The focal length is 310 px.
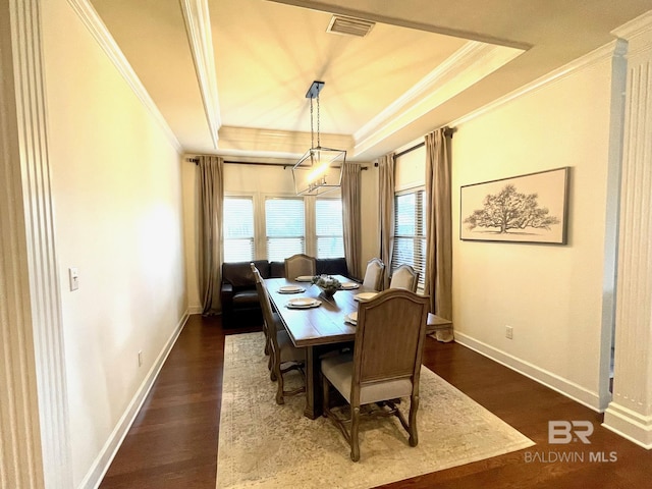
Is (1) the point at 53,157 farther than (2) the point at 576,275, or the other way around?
(2) the point at 576,275

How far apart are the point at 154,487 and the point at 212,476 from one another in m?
0.31

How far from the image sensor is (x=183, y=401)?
8.43 feet

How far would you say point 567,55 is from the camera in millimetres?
2334

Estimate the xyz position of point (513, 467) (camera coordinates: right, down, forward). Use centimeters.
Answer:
(113, 133, 184)

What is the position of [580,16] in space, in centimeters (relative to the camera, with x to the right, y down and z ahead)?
(158, -142, 191)

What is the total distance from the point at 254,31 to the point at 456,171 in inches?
106

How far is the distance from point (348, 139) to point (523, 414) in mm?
4477

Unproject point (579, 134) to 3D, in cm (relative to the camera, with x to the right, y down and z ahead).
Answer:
(203, -88, 246)

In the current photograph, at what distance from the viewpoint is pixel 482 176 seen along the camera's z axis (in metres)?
3.39

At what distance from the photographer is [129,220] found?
8.14 ft

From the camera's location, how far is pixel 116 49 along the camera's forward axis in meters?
2.13

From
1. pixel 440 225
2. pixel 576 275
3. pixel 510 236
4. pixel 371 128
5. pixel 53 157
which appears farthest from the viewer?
pixel 371 128

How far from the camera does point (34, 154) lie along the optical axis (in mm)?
1234

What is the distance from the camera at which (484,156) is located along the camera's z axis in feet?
11.0

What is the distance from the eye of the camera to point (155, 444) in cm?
206

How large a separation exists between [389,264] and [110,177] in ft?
13.8

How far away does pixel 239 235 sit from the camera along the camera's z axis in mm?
5438

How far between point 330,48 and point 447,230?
2453mm

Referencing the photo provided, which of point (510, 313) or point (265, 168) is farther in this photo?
point (265, 168)

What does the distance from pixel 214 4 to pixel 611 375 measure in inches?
170

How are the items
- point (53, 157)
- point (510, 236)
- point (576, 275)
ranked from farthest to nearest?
point (510, 236)
point (576, 275)
point (53, 157)

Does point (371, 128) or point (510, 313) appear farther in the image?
point (371, 128)
